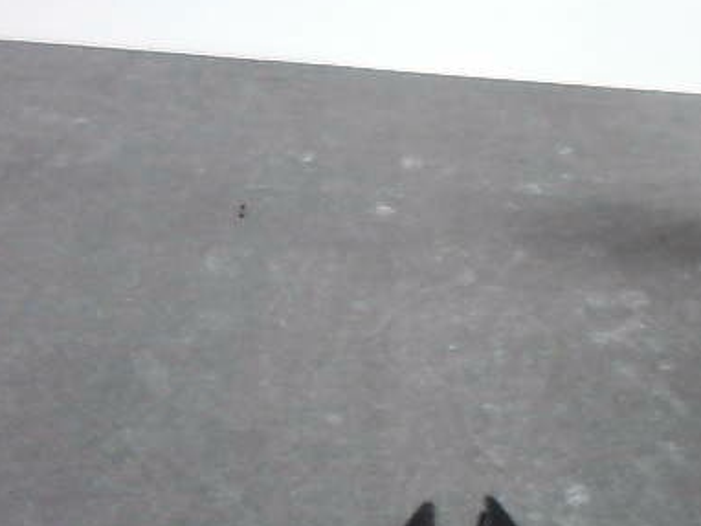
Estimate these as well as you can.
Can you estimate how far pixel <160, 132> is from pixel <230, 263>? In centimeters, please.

17.7cm

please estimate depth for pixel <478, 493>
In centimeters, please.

28.3cm

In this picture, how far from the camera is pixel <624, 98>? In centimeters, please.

69.5cm

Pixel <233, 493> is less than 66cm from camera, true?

yes

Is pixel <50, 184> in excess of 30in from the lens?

no

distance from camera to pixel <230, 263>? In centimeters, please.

42.1cm

